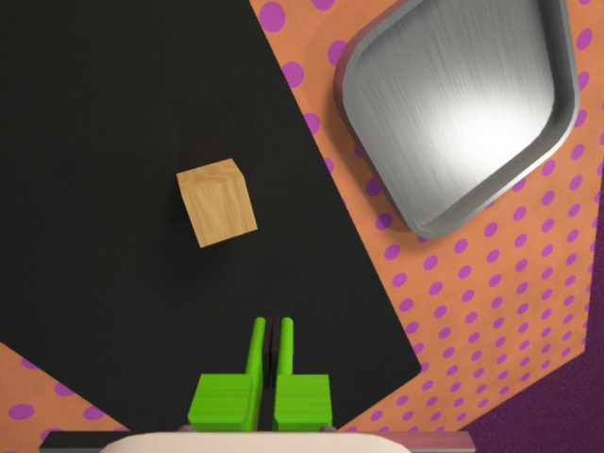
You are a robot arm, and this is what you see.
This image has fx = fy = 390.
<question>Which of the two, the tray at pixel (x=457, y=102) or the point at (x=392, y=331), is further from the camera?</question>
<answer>the point at (x=392, y=331)</answer>
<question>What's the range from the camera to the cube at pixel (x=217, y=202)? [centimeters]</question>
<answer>24.9 centimetres</answer>
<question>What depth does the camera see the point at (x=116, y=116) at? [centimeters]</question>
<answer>24.4 centimetres</answer>
